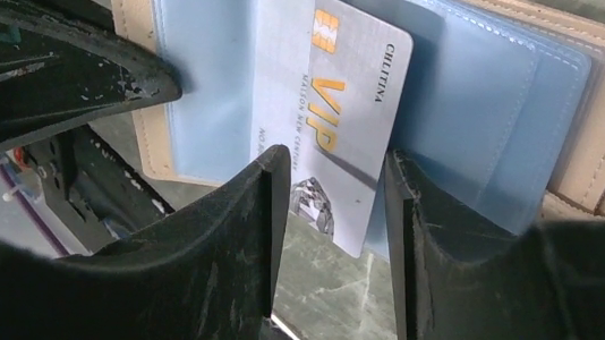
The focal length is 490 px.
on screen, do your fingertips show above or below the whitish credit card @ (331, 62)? below
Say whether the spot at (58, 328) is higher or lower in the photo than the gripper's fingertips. lower
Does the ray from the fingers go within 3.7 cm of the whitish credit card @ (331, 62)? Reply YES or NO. YES
